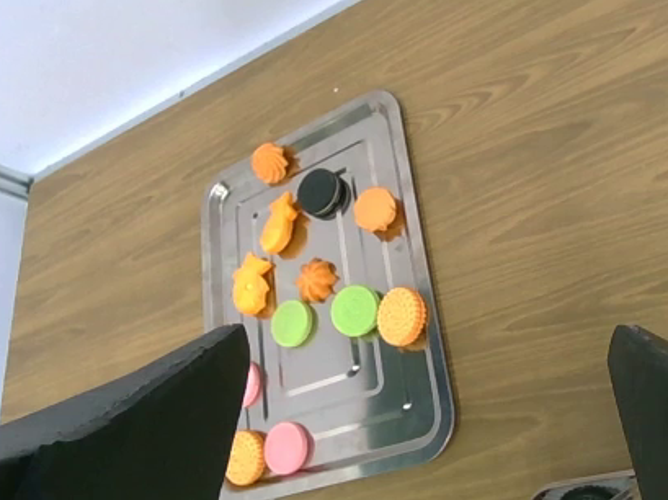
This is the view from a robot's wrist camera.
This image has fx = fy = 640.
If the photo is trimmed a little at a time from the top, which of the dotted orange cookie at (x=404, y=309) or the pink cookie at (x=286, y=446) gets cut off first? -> The dotted orange cookie
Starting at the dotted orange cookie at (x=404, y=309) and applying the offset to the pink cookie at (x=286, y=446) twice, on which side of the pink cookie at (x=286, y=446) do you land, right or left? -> Left
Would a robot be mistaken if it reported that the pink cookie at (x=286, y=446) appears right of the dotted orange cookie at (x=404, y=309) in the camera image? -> Yes
